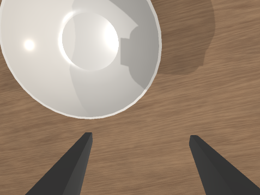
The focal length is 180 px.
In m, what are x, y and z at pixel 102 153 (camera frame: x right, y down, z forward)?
(-0.049, 0.101, 0.323)

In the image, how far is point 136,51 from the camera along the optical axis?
0.741 ft

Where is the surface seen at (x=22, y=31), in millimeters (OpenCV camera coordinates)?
(-128, -79, 206)

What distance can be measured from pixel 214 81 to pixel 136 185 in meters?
0.241

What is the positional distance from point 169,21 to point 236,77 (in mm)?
124

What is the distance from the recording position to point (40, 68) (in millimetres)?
232

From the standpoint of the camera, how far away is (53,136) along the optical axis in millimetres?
311

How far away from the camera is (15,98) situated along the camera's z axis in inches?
11.07

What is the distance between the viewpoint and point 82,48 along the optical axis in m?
0.238

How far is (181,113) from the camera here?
28.0cm

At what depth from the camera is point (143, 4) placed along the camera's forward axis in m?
0.178

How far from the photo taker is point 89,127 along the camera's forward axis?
300 mm

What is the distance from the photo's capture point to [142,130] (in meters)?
0.298

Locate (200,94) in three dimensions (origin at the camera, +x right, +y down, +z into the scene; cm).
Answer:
(10.5, -0.5, 26.5)
